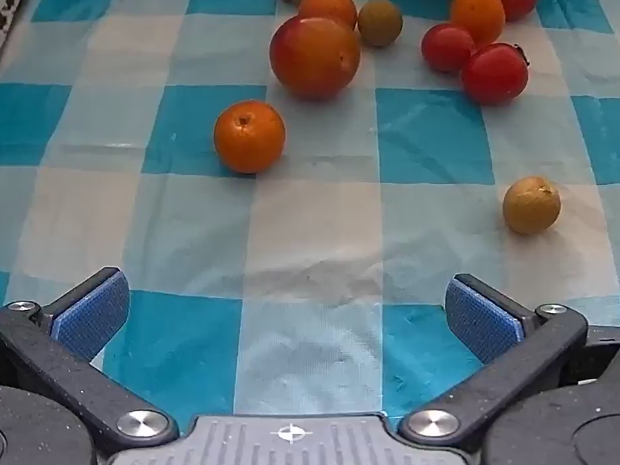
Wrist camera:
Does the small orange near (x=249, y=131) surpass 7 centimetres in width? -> no
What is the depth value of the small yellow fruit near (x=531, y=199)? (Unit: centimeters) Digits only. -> 19.2
